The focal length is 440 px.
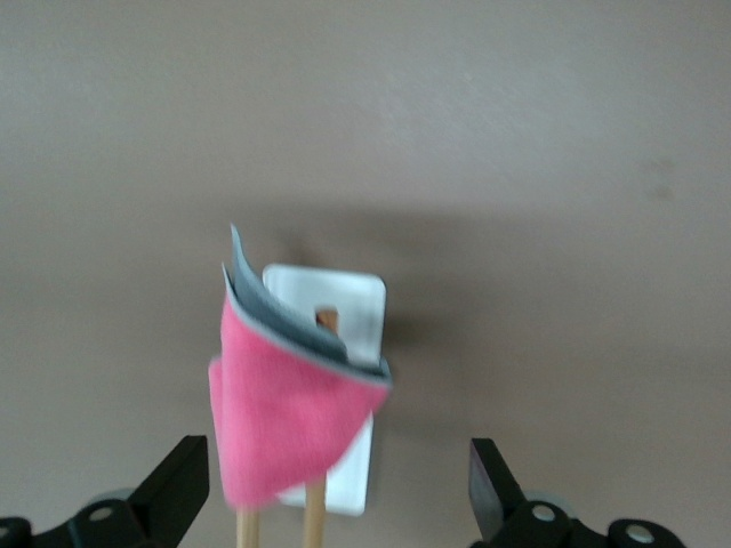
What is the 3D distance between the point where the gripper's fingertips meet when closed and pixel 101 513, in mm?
81

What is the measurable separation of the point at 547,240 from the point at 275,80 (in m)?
0.247

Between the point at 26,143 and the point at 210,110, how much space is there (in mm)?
173

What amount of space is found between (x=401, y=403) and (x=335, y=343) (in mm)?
162

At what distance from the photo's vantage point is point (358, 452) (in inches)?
16.49

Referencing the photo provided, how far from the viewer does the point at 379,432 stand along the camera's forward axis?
41.5 cm

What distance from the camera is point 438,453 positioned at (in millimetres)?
413

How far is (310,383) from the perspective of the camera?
26.0 cm

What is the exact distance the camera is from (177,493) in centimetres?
12.5

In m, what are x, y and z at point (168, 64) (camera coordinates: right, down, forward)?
(-0.160, -0.171, 0.349)

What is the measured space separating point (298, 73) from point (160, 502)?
0.312 m

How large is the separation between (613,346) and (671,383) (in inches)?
2.31

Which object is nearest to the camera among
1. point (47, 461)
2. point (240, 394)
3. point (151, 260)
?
point (240, 394)

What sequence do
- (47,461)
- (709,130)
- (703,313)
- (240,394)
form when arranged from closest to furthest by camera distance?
(240,394)
(709,130)
(703,313)
(47,461)

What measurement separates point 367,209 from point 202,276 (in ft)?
0.526

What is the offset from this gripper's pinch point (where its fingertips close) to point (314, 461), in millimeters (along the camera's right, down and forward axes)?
(-24, 54, 117)

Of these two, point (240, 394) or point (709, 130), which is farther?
point (709, 130)

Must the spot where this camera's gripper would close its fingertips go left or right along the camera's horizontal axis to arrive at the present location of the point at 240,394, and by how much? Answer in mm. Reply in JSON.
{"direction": "left", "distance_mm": 63}

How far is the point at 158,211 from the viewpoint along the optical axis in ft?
1.258

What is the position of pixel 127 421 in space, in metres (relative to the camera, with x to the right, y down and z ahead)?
(-0.246, 0.146, 0.447)

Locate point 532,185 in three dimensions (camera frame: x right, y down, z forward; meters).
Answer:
(0.126, -0.072, 0.340)

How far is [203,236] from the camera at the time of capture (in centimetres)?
38.4

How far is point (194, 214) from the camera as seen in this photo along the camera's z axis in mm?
380

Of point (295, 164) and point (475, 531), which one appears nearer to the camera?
point (295, 164)

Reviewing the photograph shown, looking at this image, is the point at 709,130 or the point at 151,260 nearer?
the point at 709,130

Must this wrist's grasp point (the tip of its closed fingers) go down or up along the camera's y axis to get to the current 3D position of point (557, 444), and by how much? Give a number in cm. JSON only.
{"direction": "down", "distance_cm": 8.7}

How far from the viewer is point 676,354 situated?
361 mm
